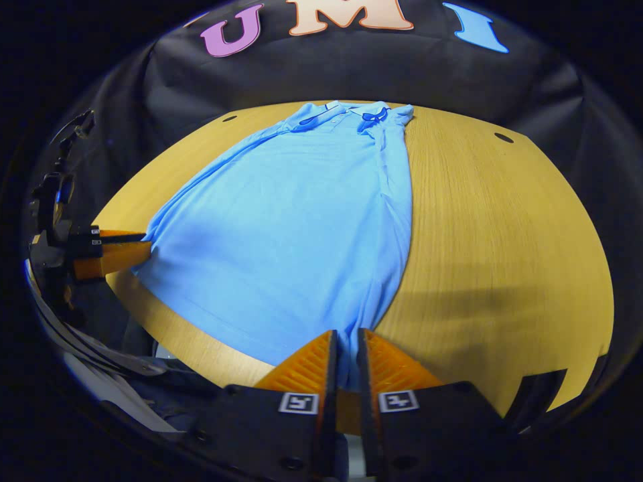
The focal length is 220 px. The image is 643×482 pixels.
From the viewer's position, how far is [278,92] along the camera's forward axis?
57.0cm

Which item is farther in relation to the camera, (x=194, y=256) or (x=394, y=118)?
(x=394, y=118)

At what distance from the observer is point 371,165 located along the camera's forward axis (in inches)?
10.66

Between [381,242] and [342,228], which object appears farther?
[342,228]

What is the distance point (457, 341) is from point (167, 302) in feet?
0.895

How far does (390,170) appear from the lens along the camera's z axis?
0.833ft

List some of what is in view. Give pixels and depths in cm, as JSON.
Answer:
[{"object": "table", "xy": [506, 234], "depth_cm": 16.9}, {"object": "shirt", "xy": [292, 234], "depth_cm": 20.9}]

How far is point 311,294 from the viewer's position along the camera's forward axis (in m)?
0.166

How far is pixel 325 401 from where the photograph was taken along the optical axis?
6.1cm

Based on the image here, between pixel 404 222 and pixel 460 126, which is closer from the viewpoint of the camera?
pixel 404 222

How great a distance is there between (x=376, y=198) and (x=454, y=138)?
0.918 ft

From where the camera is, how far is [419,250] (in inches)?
6.96

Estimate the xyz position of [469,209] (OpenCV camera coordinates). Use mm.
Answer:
(167, -43, 199)

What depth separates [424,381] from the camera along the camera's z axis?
0.069m

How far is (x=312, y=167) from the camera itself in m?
0.283

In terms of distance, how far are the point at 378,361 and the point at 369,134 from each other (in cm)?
37.7

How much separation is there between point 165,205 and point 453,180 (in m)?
0.437

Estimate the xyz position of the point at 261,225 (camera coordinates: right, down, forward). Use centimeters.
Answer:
(-6.4, -1.8, 22.3)
